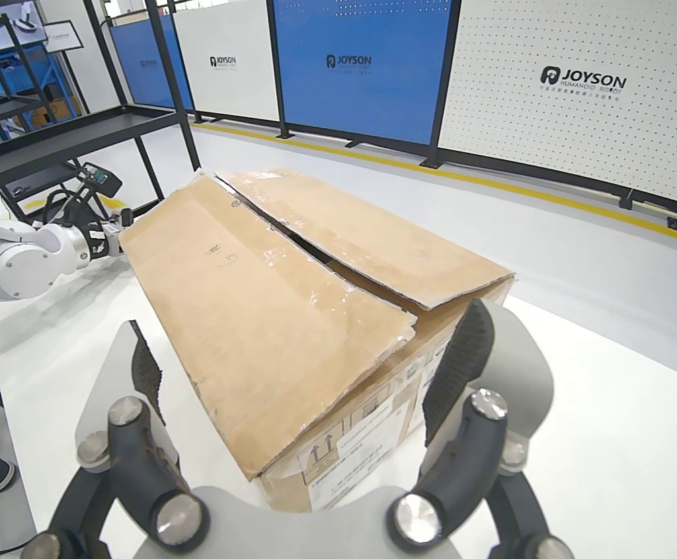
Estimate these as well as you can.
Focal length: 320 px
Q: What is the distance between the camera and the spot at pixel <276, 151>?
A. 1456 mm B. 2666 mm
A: B. 2666 mm
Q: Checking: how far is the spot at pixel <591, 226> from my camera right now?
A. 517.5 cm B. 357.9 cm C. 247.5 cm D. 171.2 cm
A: D. 171.2 cm
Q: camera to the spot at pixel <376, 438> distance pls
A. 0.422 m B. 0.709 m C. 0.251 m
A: C. 0.251 m
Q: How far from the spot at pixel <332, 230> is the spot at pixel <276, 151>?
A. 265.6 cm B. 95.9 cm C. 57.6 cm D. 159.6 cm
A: A. 265.6 cm
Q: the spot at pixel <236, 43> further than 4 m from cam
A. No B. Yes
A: A. No
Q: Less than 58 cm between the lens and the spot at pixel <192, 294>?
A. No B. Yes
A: B. Yes
